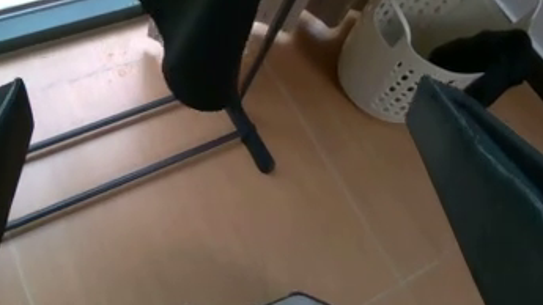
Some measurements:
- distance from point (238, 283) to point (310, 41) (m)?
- Approximately 0.80 m
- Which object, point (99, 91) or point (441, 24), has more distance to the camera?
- Point (441, 24)
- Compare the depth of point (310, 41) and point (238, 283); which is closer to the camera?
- Point (238, 283)
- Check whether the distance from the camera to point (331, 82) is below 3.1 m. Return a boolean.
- True
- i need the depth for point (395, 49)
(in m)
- Approximately 1.29 m
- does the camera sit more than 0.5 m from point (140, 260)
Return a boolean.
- True
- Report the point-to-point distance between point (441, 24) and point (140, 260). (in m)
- Approximately 1.09 m
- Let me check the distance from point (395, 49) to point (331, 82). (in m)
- Approximately 0.33 m
